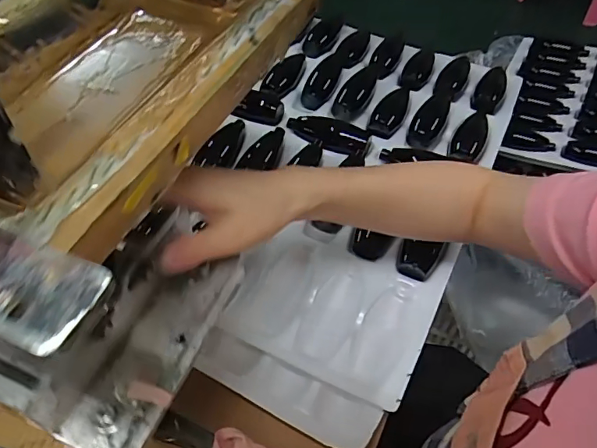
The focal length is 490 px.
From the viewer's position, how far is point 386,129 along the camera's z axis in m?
0.599

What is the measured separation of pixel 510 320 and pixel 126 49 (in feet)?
3.130

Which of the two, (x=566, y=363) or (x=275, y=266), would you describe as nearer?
(x=566, y=363)

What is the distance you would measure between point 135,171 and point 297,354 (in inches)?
11.15

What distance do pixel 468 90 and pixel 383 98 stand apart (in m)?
0.137

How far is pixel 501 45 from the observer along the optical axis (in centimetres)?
108.4

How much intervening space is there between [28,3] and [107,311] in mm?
191

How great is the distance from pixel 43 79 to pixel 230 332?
273 millimetres

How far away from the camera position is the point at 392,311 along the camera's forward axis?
0.471 meters

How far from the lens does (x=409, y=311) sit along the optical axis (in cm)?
47.0

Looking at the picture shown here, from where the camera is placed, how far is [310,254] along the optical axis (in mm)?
505

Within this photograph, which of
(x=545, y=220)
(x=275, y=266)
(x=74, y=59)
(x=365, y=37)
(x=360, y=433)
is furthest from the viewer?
(x=365, y=37)

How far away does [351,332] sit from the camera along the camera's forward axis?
1.477ft

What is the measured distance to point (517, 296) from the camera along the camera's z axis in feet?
3.370

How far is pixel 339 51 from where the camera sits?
2.335 ft

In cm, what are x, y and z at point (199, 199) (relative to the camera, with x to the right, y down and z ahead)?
(-6.1, -1.5, 29.4)

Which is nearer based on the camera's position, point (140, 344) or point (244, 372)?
point (140, 344)

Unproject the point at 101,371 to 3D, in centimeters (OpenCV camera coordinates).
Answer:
(-10.8, 8.0, 26.1)

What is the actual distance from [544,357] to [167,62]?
0.268 m

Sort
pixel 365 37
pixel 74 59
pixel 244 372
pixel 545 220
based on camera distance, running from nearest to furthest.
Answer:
pixel 74 59 → pixel 545 220 → pixel 244 372 → pixel 365 37

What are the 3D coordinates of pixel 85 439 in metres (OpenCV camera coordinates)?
(-0.108, 0.108, 0.240)

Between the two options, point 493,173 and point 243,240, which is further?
point 493,173

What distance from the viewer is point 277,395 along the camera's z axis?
432 mm
